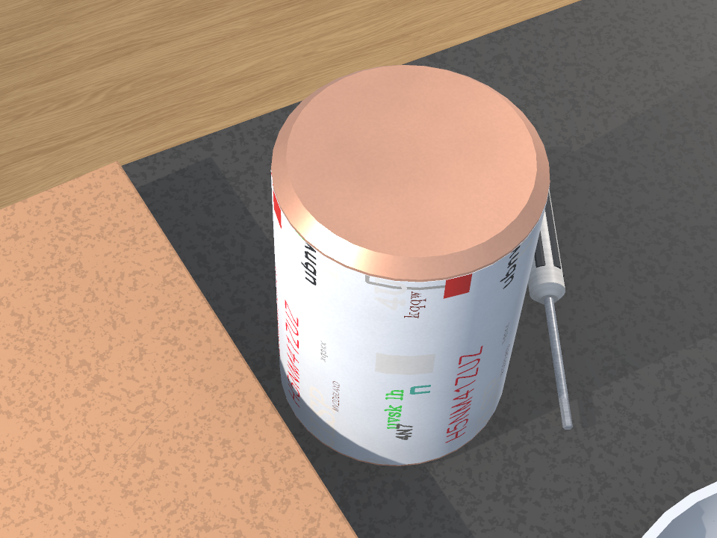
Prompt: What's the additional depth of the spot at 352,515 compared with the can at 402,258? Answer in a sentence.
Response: The spot at 352,515 is farther by 3.1 inches.

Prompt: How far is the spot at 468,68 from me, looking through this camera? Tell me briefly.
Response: 20.1 inches or so.

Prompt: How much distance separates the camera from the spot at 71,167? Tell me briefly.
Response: Estimated at 64.5 inches.

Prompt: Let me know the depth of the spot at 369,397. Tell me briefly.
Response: 14.6 inches from the camera.

